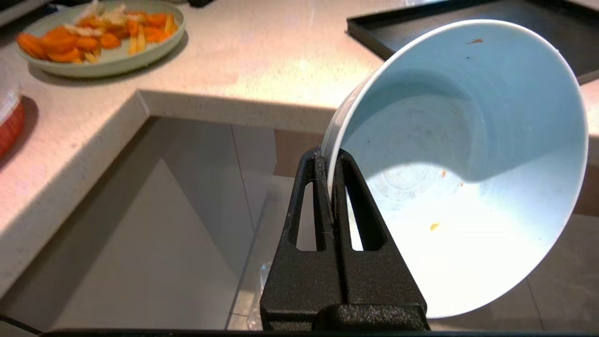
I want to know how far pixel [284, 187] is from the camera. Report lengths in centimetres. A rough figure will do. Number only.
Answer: 127
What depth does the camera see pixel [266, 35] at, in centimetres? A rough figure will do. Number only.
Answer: 43
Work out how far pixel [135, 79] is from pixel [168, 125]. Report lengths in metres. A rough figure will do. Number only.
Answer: 0.09
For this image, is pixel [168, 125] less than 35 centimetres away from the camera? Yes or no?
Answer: no
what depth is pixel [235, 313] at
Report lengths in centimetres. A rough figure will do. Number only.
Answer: 94
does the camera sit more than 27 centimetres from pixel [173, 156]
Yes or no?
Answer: yes
